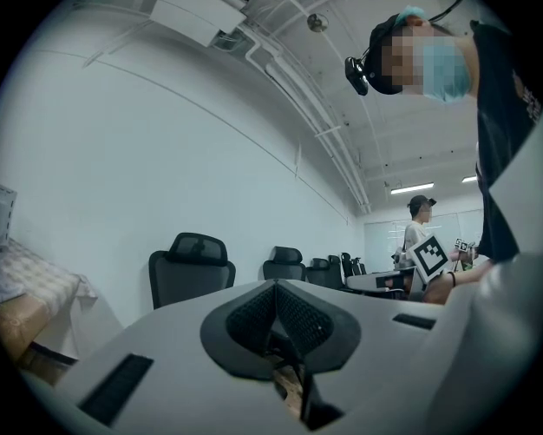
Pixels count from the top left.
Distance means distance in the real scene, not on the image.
The distance of pixel x=184, y=263 from pixel x=296, y=298 is about 31.2 inches.
The distance of pixel x=323, y=194 from pixel x=333, y=176 is about 34.5 inches.
The distance of pixel x=252, y=331 from pixel x=166, y=134 is about 44.4 inches.
Looking through the camera, pixel x=252, y=331 is about 3.0 inches away.
Between pixel x=323, y=194 and pixel x=296, y=298, the greater distance from the camera belongs to pixel x=323, y=194.
